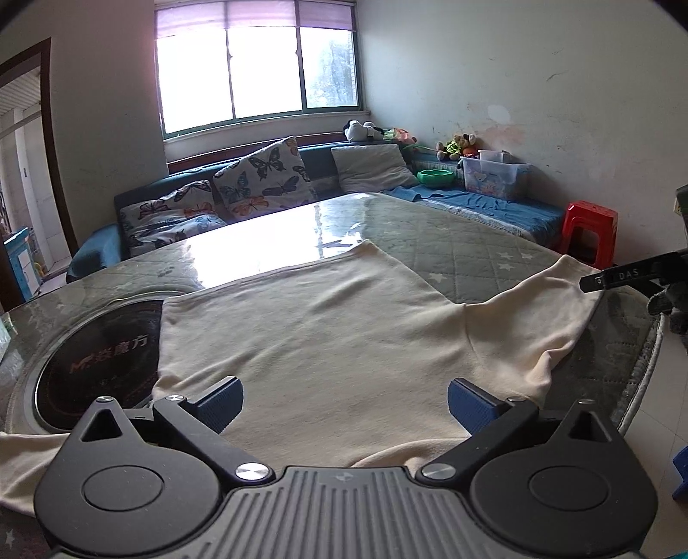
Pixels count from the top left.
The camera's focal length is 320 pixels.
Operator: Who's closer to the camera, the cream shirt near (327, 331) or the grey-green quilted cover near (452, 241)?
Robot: It looks like the cream shirt is nearer.
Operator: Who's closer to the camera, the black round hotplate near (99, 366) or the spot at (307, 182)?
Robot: It looks like the black round hotplate near (99, 366) is nearer.
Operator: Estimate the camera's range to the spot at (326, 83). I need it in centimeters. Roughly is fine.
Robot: Its depth is about 265 cm.
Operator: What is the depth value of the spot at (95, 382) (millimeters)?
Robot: Around 238 mm.
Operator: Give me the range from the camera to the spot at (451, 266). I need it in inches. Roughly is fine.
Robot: The camera is 15 in from the spot at (451, 266).
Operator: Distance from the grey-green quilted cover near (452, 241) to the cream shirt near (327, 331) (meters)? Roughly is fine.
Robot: Just about 0.28 m.
